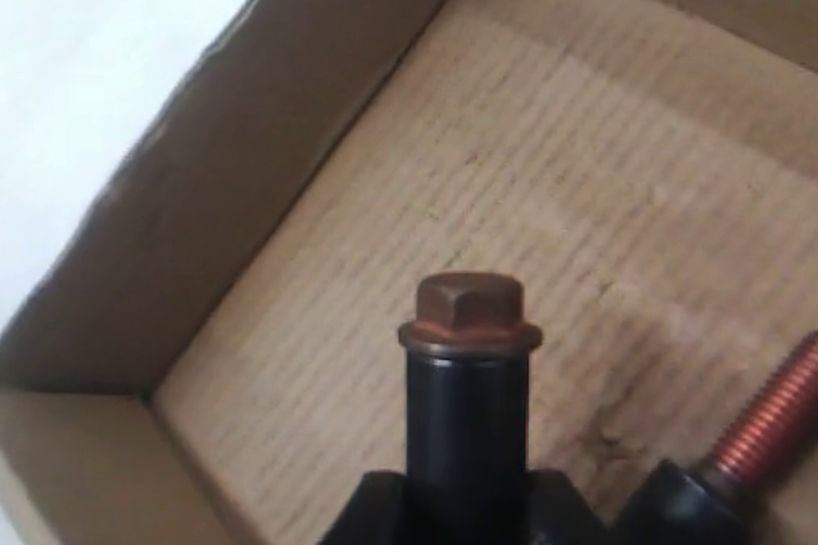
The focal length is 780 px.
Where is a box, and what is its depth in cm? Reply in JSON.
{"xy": [698, 201], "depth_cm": 14.5}
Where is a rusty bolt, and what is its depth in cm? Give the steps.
Location: (470, 314)
Edge pixels: (470, 272), (470, 356)
Span in pixels = 356 − 272 = 84 px
True span ≈ 1.2 cm
Distance from the camera = focal length × true span ÷ span in pixels = 780 × 1.2 ÷ 84 = 11.1 cm
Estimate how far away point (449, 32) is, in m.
0.175
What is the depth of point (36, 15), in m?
0.235
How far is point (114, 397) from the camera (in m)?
0.174
